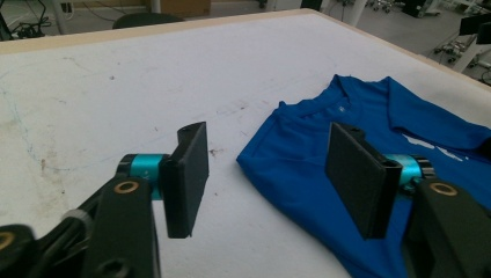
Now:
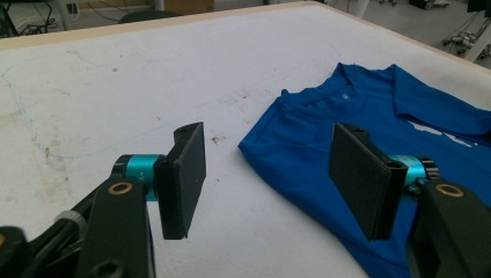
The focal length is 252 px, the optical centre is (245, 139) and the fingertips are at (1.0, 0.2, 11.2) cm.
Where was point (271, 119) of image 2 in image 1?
[268, 131]
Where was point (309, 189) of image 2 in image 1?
[307, 204]
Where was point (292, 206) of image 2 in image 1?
[290, 222]
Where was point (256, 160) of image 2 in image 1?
[254, 174]
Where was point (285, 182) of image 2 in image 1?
[283, 197]
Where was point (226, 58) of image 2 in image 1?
[224, 67]
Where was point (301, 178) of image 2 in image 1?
[299, 193]
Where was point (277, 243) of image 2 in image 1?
[275, 260]
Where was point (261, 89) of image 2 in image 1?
[258, 100]
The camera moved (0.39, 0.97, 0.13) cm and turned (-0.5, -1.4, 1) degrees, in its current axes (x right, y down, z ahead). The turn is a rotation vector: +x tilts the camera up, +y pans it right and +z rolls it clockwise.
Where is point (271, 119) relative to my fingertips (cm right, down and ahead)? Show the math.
Match in image 1: (268, 131)
Lens distortion: small
Without the rotation = (268, 131) rotated by (0.5, 1.4, -1) degrees = (274, 128)
Shift in y = 128 - 119 = 9 px, too small to triangulate
Estimated depth: about 25.2 cm
Right of the camera = (x - centre x) * depth / focal length = (271 - 245) * 25.2 / 252 = 2.6 cm
Down from the camera = (y - centre y) * depth / focal length = (119 - 139) * 25.2 / 252 = -2.0 cm
From the fingertips = (right, down, depth) - fingertips = (2.6, -2.0, 25.2) - (1.0, 0.2, 11.2) = (1.6, -2.2, 14.0) cm
Between the fingers? no
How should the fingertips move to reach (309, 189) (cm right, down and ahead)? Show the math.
Match in image 1: (307, 204)
Lens distortion: small
Without the rotation = (307, 204) rotated by (0.5, 1.4, -1) degrees = (315, 201)
Shift in y = 201 - 189 = 12 px
Pixels from centre = 201 - 139 = 62 px
Depth = (focal length * move down - pixels from centre * move ahead) / shift = (252 * 0.97 - 62 * 0.13) / 12 = (244.44 - 8.06) / 12 = 236.38 / 12 = 19.7 cm
Right of the camera = (x - centre x) * depth / focal length = (309 - 245) * 19.7 / 252 = 5.0 cm
Down from the camera = (y - centre y) * depth / focal length = (189 - 139) * 19.7 / 252 = 3.9 cm
From the fingertips = (right, down, depth) - fingertips = (5.0, 3.9, 19.7) - (1.0, 0.2, 11.2) = (4.0, 3.7, 8.5) cm
Between the fingers? no
